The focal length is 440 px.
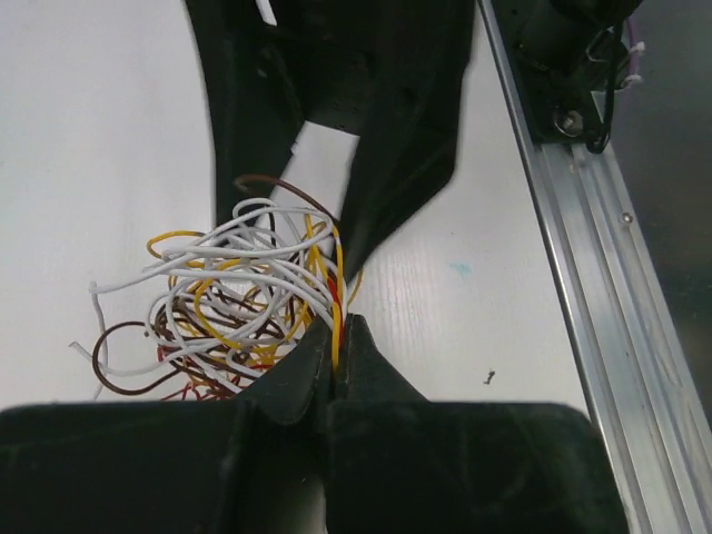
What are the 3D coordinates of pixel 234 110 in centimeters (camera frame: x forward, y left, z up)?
(14.5, 4.2, 5.4)

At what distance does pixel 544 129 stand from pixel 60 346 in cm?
41.9

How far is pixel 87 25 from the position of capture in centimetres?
37.3

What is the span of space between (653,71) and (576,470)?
562mm

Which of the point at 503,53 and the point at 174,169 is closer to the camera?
the point at 174,169

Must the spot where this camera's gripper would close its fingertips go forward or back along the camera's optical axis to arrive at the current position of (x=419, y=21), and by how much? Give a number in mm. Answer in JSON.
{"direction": "back", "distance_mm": 36}

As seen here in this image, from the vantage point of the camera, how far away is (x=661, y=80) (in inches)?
17.74

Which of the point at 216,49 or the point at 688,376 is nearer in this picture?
the point at 216,49

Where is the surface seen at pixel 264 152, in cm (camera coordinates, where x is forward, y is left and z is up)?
(16.5, 3.6, 4.6)

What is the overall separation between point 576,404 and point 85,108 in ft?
1.463

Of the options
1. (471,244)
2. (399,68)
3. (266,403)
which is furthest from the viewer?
(471,244)

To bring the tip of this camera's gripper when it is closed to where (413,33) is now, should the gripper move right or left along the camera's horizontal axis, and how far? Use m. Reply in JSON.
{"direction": "right", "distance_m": 0.020}

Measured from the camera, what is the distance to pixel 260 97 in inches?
6.01

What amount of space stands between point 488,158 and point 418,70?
28.0 cm

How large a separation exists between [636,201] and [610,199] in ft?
0.105

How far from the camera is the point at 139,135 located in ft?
1.133

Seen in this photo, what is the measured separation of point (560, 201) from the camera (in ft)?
1.234

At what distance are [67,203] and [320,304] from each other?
27.6 cm

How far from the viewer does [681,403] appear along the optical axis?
33.0cm

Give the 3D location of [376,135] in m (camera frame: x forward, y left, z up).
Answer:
(0.136, -0.005, 0.043)

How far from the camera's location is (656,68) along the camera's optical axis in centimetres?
45.5

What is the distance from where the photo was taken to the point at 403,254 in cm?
34.1

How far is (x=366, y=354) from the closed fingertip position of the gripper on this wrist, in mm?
47

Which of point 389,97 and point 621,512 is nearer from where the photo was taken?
point 621,512

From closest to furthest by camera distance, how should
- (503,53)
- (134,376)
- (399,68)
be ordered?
(399,68) < (134,376) < (503,53)

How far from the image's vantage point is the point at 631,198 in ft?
1.294

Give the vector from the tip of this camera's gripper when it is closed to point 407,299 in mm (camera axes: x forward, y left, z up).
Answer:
(180, -42, -4)
